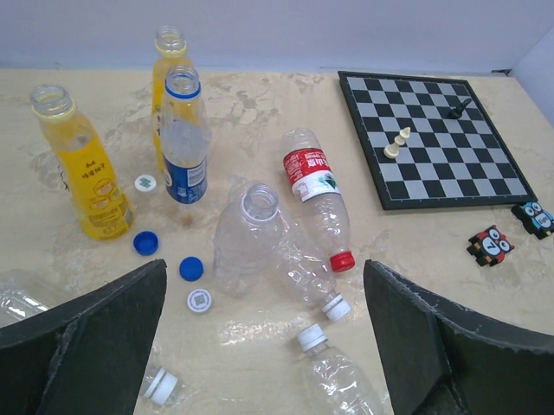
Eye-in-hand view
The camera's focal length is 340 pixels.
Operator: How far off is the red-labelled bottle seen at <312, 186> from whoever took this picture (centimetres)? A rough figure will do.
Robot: The camera is 47 centimetres from the red-labelled bottle seen at <312, 186>.
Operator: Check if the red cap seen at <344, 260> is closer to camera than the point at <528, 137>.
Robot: yep
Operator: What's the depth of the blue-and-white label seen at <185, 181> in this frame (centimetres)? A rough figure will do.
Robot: Estimated at 37 centimetres.
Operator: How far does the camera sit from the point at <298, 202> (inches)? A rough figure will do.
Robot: The camera is 19 inches from the point at <298, 202>.
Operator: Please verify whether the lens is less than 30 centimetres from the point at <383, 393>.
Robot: nope
